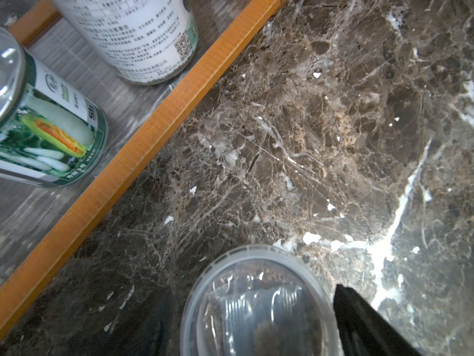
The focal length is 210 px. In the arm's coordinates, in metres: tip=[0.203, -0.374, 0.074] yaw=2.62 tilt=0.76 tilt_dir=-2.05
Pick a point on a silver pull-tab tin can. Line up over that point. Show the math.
Silver pull-tab tin can: at (36, 128)
Going straight down, the gripper lands at: (254, 296)
Gap right in the picture ≈ -0.123 m
Gap up in the picture ≈ 0.080 m
Picture right, in the arm's axes = (cos(yaw), sin(yaw)) = (cos(2.62), sin(2.62)) = (-0.867, 0.498)
Picture up, in the arm's axes = (-sin(yaw), cos(yaw)) = (-0.498, -0.867)
Move = gap right × picture right + gap up × picture up = -0.123 × (-0.867, 0.498) + 0.080 × (-0.498, -0.867) = (0.067, -0.131) m
New position = tip + move = (0.203, -0.374) + (0.067, -0.131) = (0.270, -0.505) m
Distance to move = √(0.067² + (-0.131)²) = 0.147 m
Already lined up (within 0.02 m)? 0.147 ≥ 0.02, so no
